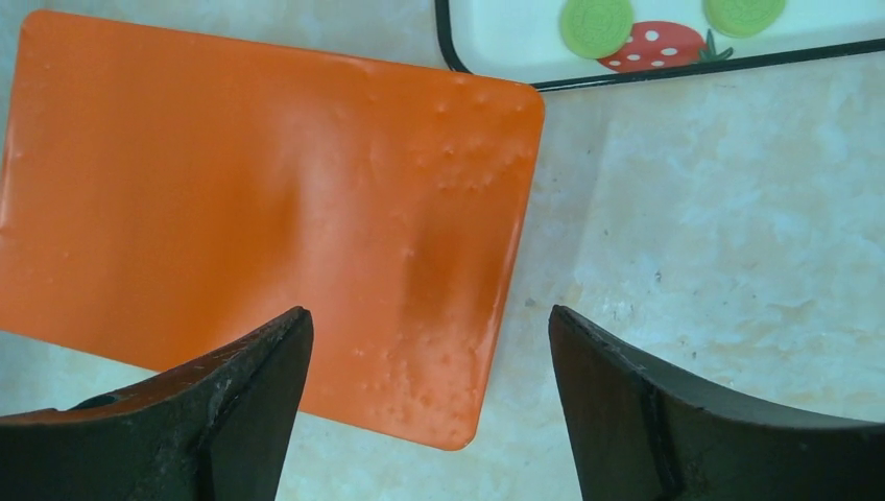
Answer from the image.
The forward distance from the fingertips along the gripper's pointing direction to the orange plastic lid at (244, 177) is 11.5cm.
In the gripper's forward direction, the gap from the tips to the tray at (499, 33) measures 22.4cm.
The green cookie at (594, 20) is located 24.1cm from the end effector's fingertips.
